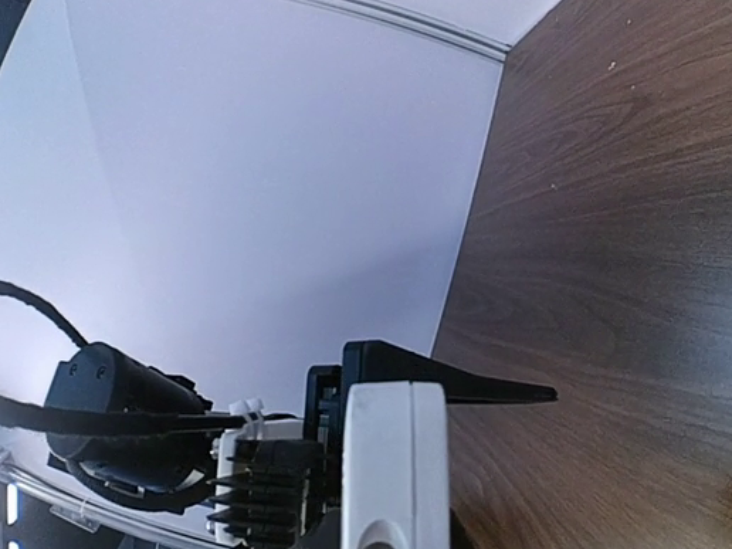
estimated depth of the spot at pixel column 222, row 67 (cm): 75.3
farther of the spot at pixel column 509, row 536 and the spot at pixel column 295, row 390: spot at pixel column 295, row 390
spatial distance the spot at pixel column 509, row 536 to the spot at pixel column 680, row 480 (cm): 19.6
